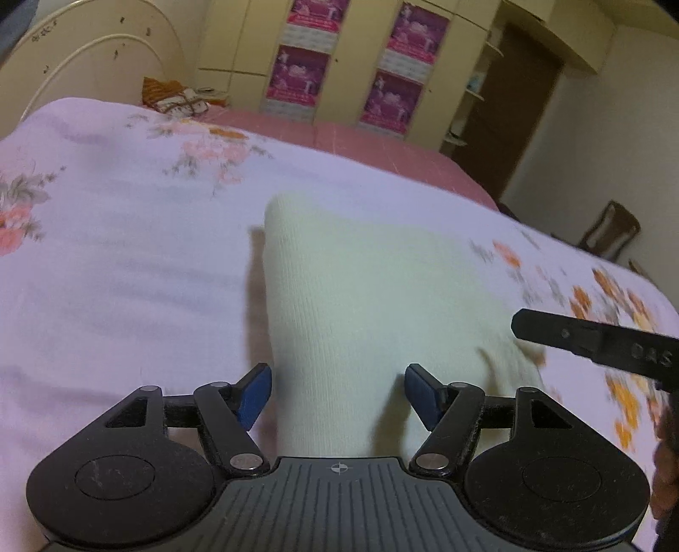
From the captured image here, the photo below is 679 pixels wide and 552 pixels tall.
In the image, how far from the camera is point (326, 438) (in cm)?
11.4

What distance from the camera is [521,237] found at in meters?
0.47

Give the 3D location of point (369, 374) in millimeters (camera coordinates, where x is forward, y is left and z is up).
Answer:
(142, -13, -37)

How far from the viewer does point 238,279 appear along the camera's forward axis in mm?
210

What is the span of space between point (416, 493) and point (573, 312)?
0.43 m

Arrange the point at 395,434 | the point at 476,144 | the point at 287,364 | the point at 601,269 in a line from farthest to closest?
the point at 476,144 > the point at 601,269 > the point at 287,364 > the point at 395,434

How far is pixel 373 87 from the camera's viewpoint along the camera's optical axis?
6.660 ft

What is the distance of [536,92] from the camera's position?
2343 mm

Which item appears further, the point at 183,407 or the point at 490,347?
the point at 490,347

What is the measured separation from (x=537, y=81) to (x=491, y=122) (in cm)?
78.0

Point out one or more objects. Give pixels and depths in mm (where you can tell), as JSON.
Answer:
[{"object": "cream knit garment", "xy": [361, 289]}, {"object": "floral lilac sheet", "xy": [127, 255], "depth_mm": 187}, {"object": "wooden chair", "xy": [611, 229]}]

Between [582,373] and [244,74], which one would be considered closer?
[582,373]

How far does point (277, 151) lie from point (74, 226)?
271 mm

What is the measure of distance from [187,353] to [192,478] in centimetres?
11.9

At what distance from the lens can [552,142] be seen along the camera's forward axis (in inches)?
100.07

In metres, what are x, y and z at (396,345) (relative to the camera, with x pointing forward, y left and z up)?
(0.161, -0.029, -0.027)

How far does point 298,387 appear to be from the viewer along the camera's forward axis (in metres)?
0.14

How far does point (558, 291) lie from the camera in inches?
14.94
